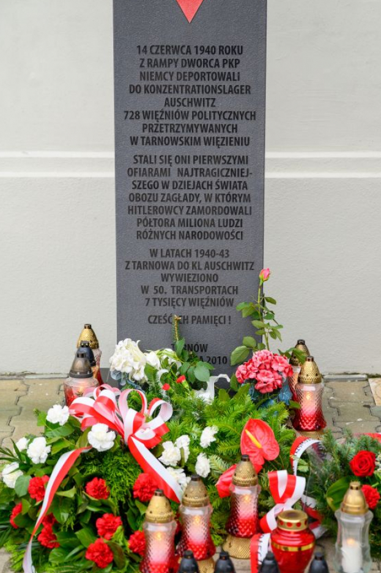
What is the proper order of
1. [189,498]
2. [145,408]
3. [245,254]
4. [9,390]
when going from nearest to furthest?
[189,498], [145,408], [245,254], [9,390]

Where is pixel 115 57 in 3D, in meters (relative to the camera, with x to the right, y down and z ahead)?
(-0.40, -1.21, 4.55)

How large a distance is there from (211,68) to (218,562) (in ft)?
8.53

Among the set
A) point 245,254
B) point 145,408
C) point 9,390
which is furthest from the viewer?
point 9,390

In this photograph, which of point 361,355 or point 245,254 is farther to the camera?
point 361,355

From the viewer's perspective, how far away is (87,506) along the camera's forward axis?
11.3 feet

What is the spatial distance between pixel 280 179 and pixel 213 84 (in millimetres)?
1177

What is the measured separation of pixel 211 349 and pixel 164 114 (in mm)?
1303

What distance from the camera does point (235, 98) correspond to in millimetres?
4561

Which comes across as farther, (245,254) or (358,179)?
(358,179)

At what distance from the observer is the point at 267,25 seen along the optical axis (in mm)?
5506

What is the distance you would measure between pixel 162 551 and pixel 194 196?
2.08 m

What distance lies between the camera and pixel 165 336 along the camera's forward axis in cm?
479

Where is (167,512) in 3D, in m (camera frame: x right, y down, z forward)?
(-0.09, 0.83, 3.19)

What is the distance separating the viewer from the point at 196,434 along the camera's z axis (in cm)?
393

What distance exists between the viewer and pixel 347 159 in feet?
18.3

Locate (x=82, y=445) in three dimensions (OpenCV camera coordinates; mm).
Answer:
(-448, 659, 3585)

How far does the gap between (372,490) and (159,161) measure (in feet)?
7.00

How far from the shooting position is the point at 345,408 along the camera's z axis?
5176mm

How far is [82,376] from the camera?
14.0 feet

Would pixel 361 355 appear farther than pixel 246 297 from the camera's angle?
Yes

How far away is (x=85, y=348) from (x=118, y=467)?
0.93m

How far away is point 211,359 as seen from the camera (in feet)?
15.7
